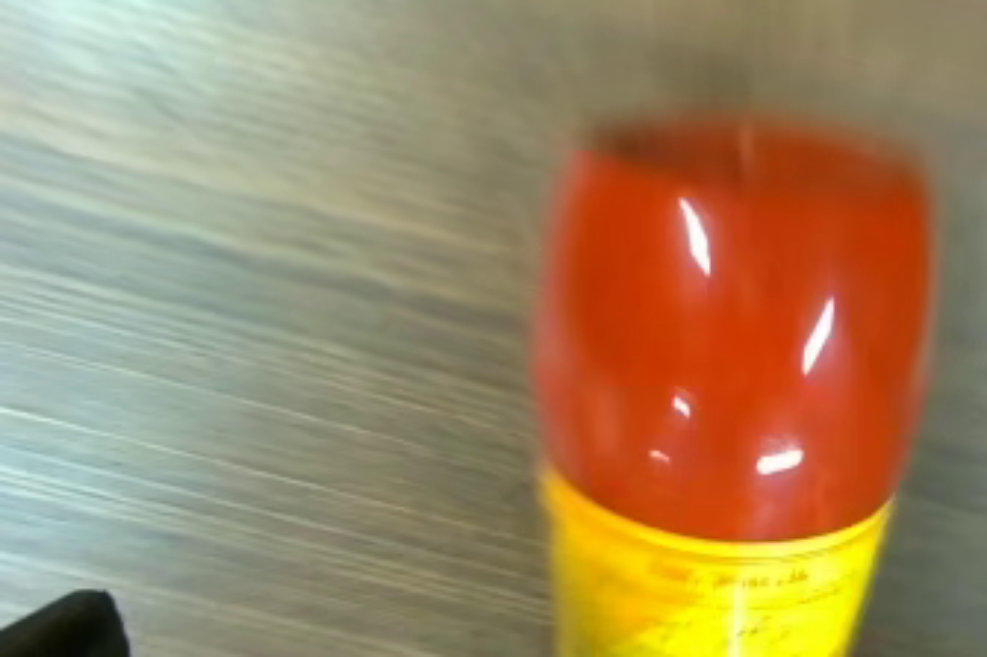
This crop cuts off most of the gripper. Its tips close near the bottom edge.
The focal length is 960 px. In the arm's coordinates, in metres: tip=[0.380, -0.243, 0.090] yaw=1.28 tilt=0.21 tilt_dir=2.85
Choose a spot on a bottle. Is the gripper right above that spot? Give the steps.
Bottle: at (732, 322)
Where the gripper would land: (589, 448)
Error right in the image ~ 0.020 m
Error up in the image ~ 0.022 m
Image right, in the arm's axes = (cos(yaw), sin(yaw)) = (cos(1.28), sin(1.28)) = (0.287, 0.958)
Image up, in the arm's axes = (-sin(yaw), cos(yaw)) = (-0.958, 0.287)
Move = error right * image right + error up * image up = 0.020 * (0.287, 0.958) + 0.022 * (-0.958, 0.287) = (-0.015, 0.025) m
New position = tip + move = (0.380, -0.243) + (-0.015, 0.025) = (0.365, -0.218) m
Length of the move = sqrt((-0.015)**2 + 0.025**2) = 0.029 m
Lined up (within 0.02 m)? 0.029 >= 0.02, so no
